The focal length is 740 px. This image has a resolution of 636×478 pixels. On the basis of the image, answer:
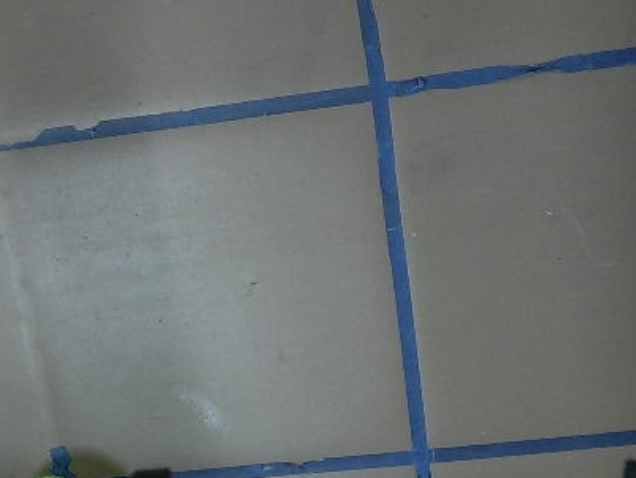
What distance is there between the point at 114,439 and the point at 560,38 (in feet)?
1.269

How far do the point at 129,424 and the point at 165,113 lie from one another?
212 mm

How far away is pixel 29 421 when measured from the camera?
0.514m

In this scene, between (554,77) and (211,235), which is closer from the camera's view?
(554,77)

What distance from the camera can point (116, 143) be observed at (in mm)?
464

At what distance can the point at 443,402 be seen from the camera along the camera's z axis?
48.2 centimetres

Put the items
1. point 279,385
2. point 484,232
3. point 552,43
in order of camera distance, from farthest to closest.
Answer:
point 279,385
point 484,232
point 552,43

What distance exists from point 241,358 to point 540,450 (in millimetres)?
204

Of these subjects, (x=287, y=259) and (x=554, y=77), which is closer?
(x=554, y=77)

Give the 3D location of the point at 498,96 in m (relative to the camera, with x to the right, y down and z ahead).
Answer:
(0.108, -0.085, 0.435)

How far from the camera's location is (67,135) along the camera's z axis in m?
0.466

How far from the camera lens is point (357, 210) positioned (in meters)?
0.459

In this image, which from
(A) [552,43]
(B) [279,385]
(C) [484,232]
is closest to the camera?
(A) [552,43]

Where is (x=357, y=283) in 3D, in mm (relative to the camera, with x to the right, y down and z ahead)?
(25, 28, 469)

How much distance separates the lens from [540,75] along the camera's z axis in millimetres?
430

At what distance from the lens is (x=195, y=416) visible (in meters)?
0.501

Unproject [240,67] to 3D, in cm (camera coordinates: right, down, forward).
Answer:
(-4.7, -10.4, 44.6)

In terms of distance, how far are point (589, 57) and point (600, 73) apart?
0.012 m

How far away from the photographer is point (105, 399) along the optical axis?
0.505 metres

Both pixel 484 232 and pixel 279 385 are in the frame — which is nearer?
pixel 484 232

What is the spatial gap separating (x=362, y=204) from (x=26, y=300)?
0.760 ft

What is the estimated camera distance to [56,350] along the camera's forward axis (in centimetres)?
50.0

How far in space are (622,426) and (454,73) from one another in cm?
25.0
